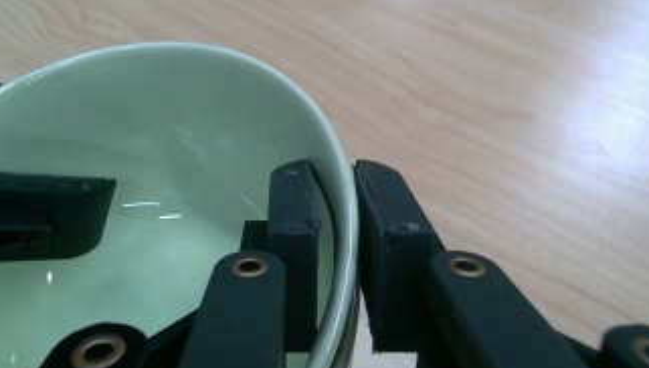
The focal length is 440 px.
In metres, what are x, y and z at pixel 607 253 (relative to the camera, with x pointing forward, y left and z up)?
(0.217, -0.134, -0.033)

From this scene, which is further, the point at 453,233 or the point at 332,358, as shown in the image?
the point at 453,233

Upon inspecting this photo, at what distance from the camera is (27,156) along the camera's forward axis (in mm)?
113

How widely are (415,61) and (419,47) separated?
0.016m

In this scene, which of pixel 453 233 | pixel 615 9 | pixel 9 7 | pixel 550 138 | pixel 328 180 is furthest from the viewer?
pixel 615 9

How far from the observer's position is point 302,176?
9.4 cm

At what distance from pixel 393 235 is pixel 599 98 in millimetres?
272

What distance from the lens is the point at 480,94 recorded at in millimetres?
278

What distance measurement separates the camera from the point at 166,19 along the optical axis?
0.302 m

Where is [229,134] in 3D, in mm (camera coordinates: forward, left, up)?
(129, 28, 15)

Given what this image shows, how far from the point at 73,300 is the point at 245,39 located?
0.209 m

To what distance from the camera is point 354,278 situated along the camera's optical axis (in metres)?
0.082

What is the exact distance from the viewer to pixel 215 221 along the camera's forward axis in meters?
0.158

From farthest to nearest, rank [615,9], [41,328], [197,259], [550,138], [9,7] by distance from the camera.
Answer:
1. [615,9]
2. [9,7]
3. [550,138]
4. [197,259]
5. [41,328]

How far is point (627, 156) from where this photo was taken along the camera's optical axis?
10.06 inches

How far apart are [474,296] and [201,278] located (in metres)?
0.116

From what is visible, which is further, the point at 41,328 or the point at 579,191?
the point at 579,191

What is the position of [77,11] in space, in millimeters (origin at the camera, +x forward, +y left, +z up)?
(301, 178, 125)

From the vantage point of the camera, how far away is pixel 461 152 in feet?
0.815

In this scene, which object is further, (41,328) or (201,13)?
(201,13)

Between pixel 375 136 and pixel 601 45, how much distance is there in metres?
0.192

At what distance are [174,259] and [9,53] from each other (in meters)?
0.220

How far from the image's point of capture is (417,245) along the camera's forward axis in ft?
0.244
